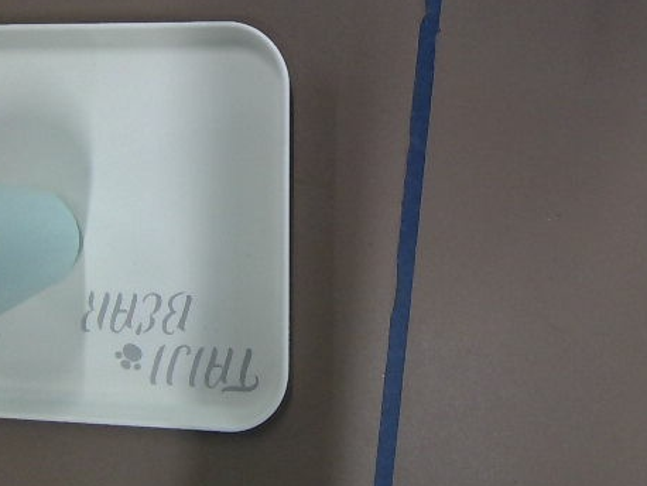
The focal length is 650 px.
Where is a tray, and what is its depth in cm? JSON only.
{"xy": [153, 123], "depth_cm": 36.6}
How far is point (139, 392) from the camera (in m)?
0.37
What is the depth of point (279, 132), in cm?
35.8
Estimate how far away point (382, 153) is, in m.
0.36
